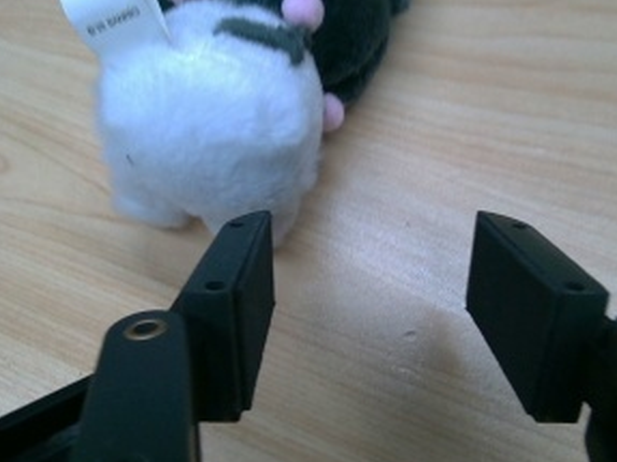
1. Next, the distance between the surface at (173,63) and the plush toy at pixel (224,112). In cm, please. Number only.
1.4
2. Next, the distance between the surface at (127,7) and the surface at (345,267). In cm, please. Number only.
7.9
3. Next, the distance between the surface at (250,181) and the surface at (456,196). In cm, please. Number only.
6.8
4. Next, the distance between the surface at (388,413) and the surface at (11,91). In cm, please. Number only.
16.5
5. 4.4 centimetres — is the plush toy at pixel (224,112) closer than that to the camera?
No
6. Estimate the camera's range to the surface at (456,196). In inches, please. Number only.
5.3
